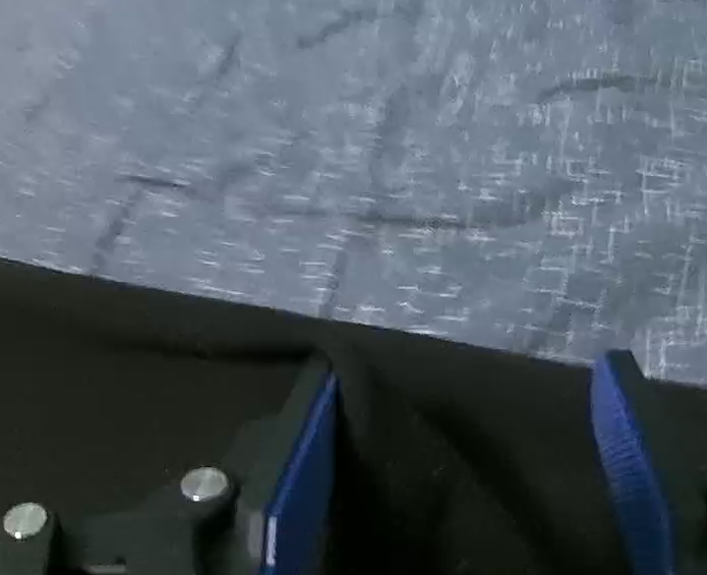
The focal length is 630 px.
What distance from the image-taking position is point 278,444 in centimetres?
9.3

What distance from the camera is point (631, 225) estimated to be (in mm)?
221

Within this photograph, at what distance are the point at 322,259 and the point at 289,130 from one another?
2.94 inches

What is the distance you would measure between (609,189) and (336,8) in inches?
7.41

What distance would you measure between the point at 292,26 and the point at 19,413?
9.68 inches

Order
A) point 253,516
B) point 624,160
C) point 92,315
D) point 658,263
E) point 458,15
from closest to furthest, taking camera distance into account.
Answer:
point 253,516 < point 92,315 < point 658,263 < point 624,160 < point 458,15

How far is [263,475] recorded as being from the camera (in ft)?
0.280

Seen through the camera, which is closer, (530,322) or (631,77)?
(530,322)

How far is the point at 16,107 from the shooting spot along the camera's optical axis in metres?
0.338

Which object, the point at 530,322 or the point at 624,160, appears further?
the point at 624,160

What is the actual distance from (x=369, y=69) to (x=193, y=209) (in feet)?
0.357

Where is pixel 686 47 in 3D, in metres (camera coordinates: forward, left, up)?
(0.262, -0.163, 0.118)

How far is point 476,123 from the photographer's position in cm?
26.3

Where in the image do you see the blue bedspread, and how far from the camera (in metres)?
(675, 118), 0.242 metres

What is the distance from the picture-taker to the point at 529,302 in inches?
8.44

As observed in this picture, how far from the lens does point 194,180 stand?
0.277m

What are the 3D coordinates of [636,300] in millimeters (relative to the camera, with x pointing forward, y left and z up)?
(205, -99, -6)

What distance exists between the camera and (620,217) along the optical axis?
0.224 metres
